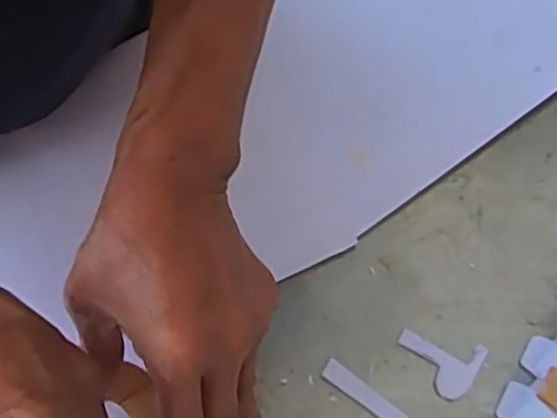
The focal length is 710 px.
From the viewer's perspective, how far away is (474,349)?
422 millimetres

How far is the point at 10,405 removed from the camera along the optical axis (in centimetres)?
24.8

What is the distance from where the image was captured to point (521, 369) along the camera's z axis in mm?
422

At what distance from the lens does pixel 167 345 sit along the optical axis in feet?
0.95

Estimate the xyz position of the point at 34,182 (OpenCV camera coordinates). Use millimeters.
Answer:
(-166, -17, 483)

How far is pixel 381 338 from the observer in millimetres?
427

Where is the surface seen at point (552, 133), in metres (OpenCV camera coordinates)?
(0.192, -0.052, 0.515)

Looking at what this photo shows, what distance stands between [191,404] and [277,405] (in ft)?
0.34

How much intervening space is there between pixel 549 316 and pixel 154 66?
0.28m

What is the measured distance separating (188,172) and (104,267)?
0.06 metres

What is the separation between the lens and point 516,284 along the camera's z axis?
45.1cm

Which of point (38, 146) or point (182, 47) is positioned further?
point (38, 146)

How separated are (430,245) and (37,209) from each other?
26.3 centimetres

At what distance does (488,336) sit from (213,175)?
209 millimetres

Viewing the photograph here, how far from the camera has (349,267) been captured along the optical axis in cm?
44.8

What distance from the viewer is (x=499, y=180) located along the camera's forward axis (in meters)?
0.49

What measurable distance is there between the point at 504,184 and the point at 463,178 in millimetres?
28

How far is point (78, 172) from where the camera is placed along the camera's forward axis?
1.610 ft

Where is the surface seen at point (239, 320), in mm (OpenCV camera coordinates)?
(-17, 48, 304)
